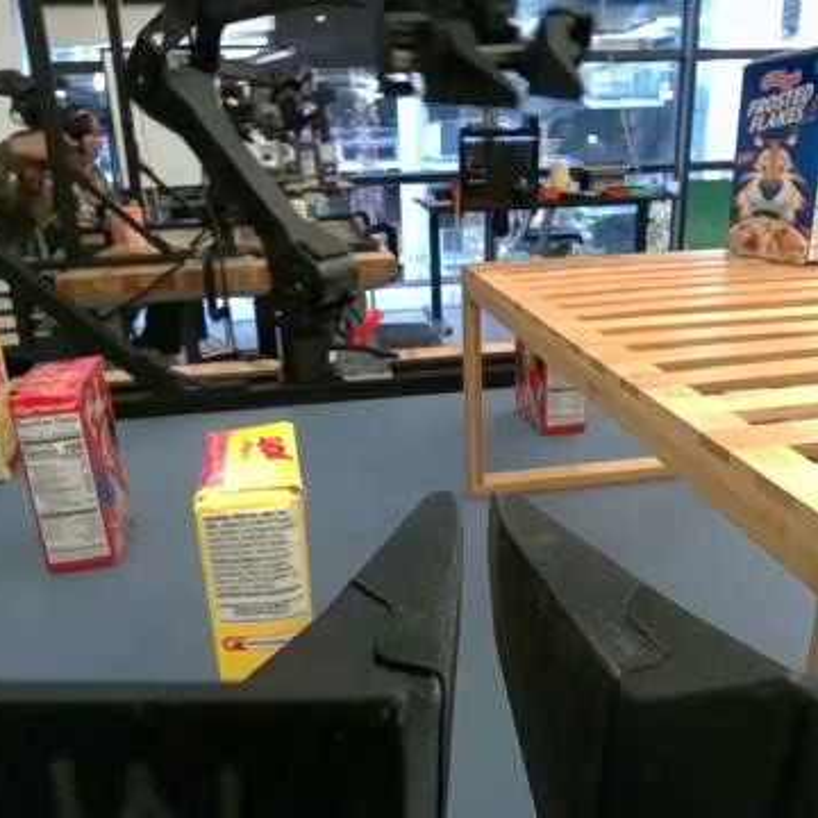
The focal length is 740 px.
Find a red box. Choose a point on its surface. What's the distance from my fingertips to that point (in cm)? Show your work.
Where the fingertips would meet: pixel (486, 537), depth ~ 10.9 cm
Red box: pixel (73, 469), depth ~ 44.7 cm
Forward = object depth - fingertip depth = 44.7 - 10.9 = 33.8 cm
Right of the fingertips ~ -21.7 cm
Down from the fingertips ~ 1.7 cm
Distance = sqrt(forward**2 + right**2 + down**2) = sqrt(33.8**2 + (-21.7)**2 + 1.7**2) = 40.2 cm
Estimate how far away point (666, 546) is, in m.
0.480
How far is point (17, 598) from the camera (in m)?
0.444
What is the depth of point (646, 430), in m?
0.239
